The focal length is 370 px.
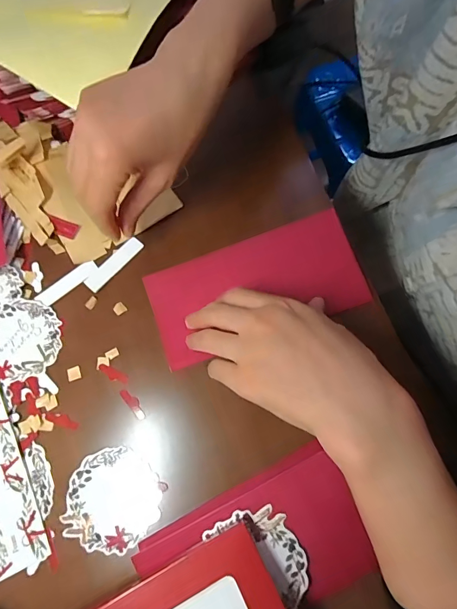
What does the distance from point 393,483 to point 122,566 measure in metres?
0.195

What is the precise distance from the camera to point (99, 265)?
0.330 meters

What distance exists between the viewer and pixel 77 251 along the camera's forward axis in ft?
1.104

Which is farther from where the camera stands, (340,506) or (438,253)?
(438,253)

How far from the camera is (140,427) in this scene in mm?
286

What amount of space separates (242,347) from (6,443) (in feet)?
0.661

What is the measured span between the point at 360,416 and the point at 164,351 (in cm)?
17.2

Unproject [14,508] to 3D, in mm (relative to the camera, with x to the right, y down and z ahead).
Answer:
(-156, 149, 273)

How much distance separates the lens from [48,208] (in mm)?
344

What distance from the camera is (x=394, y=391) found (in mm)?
187

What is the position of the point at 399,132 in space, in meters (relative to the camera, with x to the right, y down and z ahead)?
(0.158, -0.159, 0.346)

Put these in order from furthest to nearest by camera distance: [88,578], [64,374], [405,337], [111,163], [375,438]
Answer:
[405,337] > [64,374] > [88,578] > [111,163] > [375,438]

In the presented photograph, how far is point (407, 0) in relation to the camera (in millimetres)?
283

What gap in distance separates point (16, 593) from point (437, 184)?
42.5 cm

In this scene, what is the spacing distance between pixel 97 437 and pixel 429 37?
41.3 centimetres

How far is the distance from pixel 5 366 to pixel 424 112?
0.408 m

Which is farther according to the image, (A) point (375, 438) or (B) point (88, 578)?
(B) point (88, 578)

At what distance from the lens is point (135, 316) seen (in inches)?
12.43

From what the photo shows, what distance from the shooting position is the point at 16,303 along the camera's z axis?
0.321 m

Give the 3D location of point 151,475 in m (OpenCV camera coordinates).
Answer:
(-0.056, 0.125, 0.274)

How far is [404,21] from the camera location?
0.965 feet

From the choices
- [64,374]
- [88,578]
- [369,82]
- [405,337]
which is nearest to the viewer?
[88,578]
